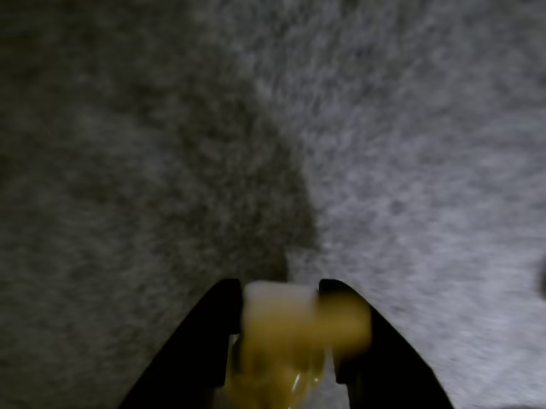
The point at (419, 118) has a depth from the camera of 9.0 cm.
